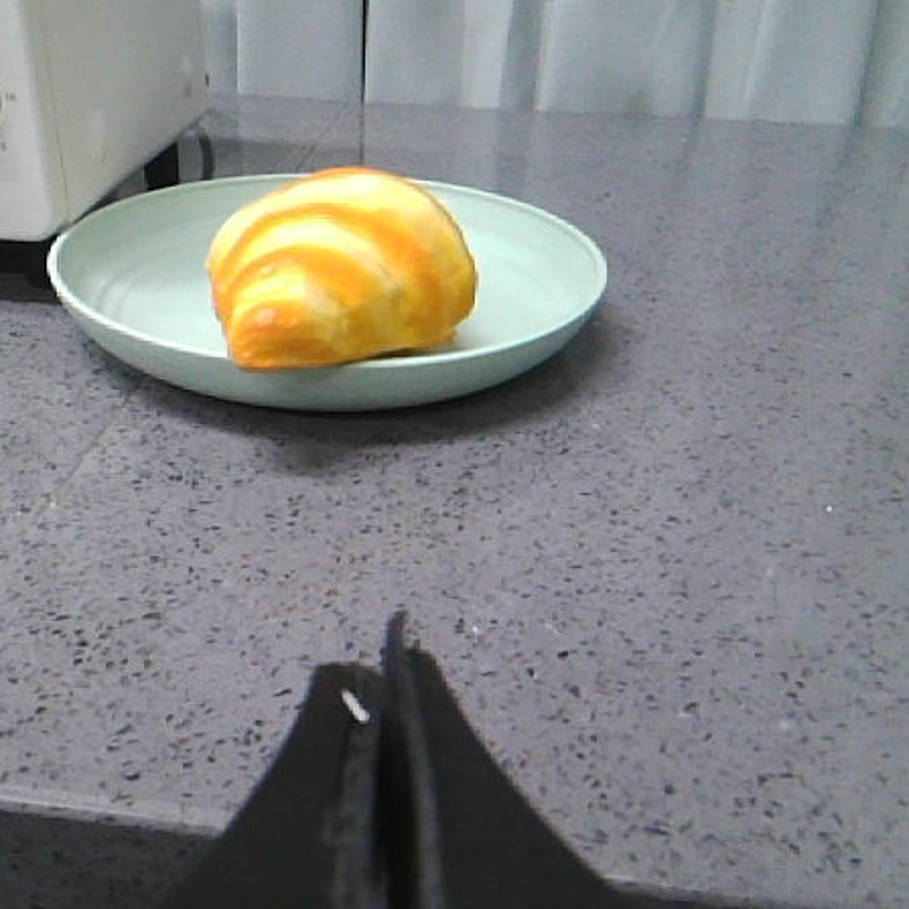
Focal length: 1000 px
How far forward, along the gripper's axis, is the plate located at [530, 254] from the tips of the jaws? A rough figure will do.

31 cm.

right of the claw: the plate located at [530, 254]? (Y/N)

Y.

